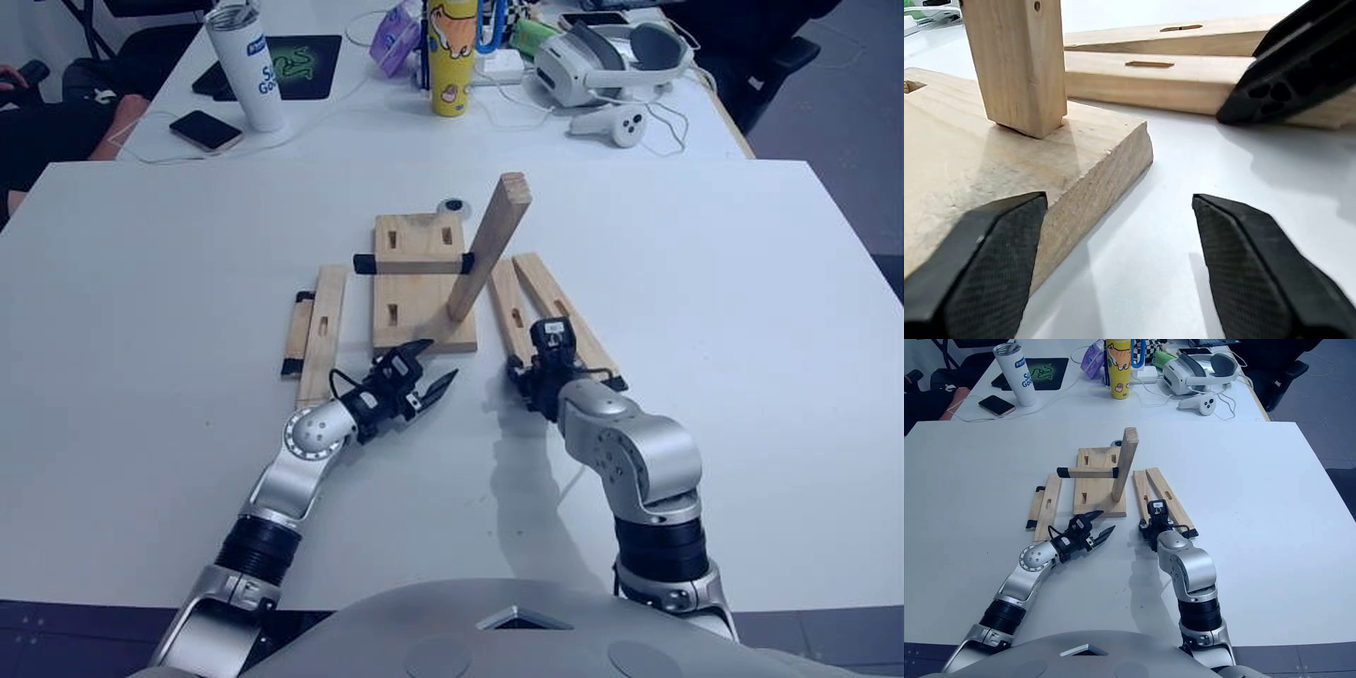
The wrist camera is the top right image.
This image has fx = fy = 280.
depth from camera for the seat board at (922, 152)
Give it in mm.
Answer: About 139 mm.
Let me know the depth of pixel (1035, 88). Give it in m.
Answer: About 0.120 m.
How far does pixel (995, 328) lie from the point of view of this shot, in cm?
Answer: About 6.1 cm.
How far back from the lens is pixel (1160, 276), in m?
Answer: About 0.104 m.
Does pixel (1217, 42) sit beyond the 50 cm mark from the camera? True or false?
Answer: False.
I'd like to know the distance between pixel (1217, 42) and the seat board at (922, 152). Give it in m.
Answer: About 0.204 m.
